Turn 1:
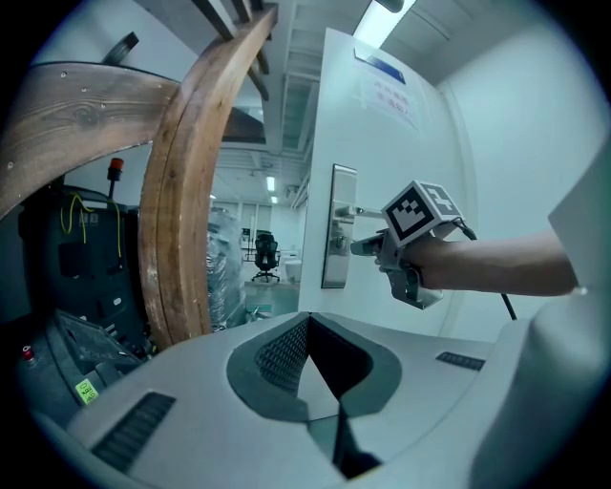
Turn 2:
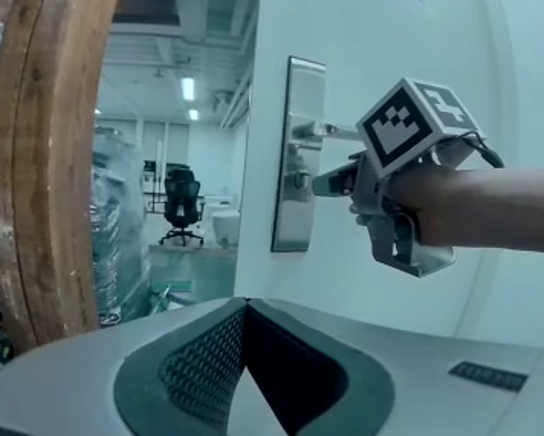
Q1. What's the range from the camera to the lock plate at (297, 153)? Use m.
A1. 0.36

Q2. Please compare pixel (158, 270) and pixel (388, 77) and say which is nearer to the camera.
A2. pixel (388, 77)

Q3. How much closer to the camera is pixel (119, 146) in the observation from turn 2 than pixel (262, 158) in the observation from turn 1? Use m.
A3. 1.71

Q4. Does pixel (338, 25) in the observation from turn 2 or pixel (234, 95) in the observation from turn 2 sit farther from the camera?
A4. pixel (234, 95) in the observation from turn 2

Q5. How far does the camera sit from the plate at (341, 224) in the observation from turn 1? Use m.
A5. 0.36

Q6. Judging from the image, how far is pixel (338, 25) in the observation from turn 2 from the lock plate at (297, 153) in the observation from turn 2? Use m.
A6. 0.27

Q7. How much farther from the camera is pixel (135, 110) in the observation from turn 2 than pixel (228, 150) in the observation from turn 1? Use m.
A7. 0.66

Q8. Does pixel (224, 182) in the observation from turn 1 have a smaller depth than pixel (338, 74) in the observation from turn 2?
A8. Nope.

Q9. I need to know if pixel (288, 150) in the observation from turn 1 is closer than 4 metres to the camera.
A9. Yep.

